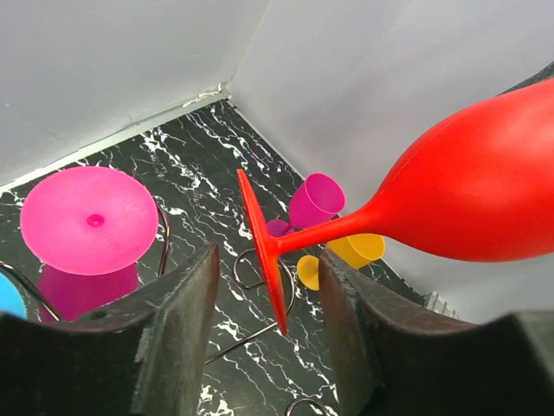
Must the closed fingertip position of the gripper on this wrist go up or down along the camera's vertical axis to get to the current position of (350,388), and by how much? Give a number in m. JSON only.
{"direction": "down", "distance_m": 0.026}

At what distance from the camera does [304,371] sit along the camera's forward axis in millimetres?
582

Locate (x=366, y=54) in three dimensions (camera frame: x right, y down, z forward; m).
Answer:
(0.187, -0.304, 0.658)

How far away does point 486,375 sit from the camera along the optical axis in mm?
37

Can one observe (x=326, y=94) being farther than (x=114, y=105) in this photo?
Yes

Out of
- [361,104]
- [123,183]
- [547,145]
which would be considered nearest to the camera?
[547,145]

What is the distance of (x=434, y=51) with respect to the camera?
593 mm

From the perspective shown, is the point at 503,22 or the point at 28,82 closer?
the point at 28,82

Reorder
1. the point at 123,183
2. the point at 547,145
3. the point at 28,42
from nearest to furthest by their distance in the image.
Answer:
the point at 547,145
the point at 123,183
the point at 28,42

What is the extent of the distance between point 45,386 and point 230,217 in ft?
2.086

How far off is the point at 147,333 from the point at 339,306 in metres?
0.054

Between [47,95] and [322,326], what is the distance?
1.944 ft

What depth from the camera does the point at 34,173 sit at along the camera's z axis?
54.0 cm

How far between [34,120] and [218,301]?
396 mm

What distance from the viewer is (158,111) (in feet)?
2.390

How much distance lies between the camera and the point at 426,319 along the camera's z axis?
0.070 meters

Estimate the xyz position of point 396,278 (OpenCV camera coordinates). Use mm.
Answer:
(305, 165, 817)

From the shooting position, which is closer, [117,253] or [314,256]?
[117,253]

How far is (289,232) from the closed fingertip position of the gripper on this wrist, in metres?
0.549

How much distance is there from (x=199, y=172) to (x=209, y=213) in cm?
9.8

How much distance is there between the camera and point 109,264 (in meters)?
0.195

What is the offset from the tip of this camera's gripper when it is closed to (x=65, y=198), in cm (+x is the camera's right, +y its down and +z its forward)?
(-12.3, -2.6, 5.4)

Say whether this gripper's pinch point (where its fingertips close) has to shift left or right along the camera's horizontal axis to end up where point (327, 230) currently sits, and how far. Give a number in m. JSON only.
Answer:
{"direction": "right", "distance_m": 0.027}

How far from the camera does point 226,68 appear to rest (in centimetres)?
82.6

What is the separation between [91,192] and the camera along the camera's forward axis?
0.213 metres

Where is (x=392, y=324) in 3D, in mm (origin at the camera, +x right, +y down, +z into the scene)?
(23, 22, 64)

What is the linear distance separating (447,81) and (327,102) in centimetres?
24.1
